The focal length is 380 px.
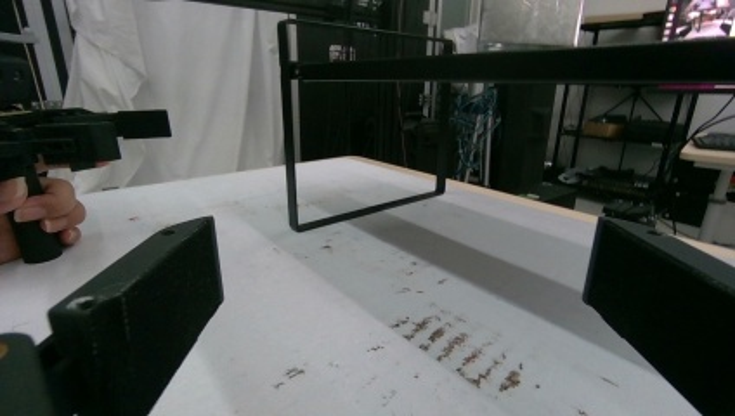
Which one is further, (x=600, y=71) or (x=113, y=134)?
(x=113, y=134)

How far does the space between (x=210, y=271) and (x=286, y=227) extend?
0.900 ft

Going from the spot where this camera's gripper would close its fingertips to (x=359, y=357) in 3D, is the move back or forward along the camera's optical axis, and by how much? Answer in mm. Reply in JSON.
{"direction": "forward", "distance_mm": 82}

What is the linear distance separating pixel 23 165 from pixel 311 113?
1798 millimetres

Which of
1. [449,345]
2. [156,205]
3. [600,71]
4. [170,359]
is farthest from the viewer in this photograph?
[156,205]

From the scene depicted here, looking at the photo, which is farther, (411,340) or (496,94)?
(496,94)

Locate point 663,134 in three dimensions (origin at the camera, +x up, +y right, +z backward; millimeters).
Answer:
(459, 1864, -2355)

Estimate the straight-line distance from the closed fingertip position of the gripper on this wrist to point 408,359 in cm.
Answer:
10.9

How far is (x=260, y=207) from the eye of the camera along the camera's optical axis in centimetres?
41.5

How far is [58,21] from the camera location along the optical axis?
1.36 m

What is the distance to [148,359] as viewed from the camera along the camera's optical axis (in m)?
0.07

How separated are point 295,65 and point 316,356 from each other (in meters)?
0.23

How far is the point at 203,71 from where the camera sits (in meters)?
1.66

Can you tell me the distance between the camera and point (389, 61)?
228 millimetres

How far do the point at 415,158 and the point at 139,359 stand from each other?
201.3cm

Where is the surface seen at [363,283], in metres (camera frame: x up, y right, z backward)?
(-0.054, -0.003, -0.266)

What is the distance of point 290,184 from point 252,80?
1.62 metres

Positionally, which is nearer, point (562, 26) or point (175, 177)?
point (562, 26)

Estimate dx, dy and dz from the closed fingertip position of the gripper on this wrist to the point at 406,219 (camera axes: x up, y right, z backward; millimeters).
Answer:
(-6, 31, -275)

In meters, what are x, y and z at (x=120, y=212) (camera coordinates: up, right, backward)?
(-0.006, -0.262, -0.398)

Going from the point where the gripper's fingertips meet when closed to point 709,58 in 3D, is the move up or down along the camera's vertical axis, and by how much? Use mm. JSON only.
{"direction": "up", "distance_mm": 54}

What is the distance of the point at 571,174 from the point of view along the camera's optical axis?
2.91 metres

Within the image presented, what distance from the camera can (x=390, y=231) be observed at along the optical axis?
35.6 cm

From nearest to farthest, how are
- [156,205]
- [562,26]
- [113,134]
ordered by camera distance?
[562,26], [113,134], [156,205]

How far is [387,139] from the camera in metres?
1.49

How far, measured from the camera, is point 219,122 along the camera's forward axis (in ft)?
5.66

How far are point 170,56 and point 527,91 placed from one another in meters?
1.87
